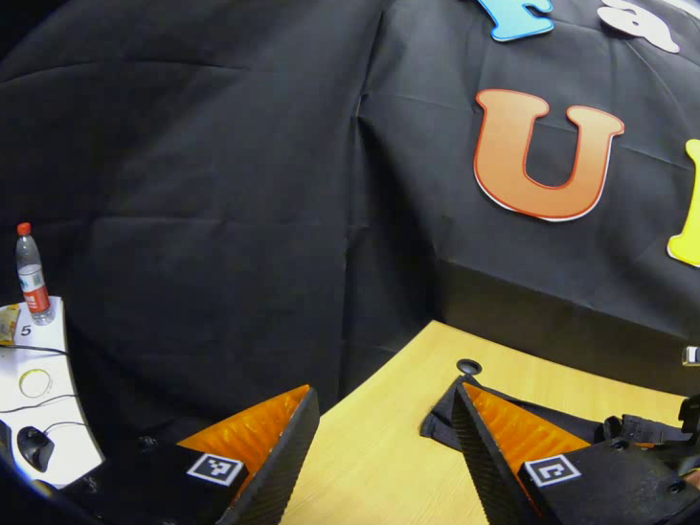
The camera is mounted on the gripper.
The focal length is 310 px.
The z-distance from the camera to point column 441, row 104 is 596 mm.
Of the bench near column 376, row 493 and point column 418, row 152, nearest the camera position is the bench near column 376, row 493.
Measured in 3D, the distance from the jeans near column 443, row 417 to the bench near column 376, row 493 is 184 mm.
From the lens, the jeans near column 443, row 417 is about 401 mm away.
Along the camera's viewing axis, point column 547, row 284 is 547 mm out.
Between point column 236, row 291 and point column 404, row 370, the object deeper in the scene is point column 236, row 291.
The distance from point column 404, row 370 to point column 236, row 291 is 427 mm.
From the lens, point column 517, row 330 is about 627 mm away.
